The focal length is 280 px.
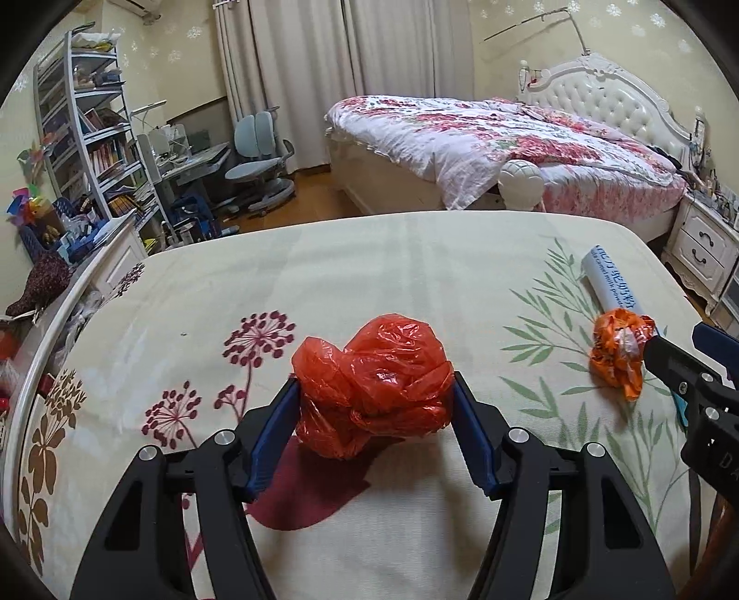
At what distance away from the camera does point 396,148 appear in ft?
2.492

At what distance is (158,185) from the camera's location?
4.381 ft

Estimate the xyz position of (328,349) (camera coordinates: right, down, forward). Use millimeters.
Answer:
(-17, 15, 108)

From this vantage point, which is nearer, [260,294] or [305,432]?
[305,432]

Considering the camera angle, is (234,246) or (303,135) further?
(303,135)

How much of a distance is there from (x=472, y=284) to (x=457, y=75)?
326.7cm

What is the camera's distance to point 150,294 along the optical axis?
260 millimetres

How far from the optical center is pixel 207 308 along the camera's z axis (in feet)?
0.743

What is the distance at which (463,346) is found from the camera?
0.551 ft

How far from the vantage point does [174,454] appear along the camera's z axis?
64 millimetres

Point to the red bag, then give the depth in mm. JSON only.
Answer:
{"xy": [376, 382], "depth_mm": 95}

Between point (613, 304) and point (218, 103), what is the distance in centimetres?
292.9

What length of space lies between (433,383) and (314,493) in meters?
0.082

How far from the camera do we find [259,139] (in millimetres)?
1853

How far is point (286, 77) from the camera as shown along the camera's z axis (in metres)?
1.789

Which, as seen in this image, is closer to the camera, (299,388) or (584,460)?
(584,460)

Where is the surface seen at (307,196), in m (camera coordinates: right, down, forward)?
(-0.505, -0.904, 2.094)

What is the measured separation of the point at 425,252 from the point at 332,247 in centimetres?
8.9
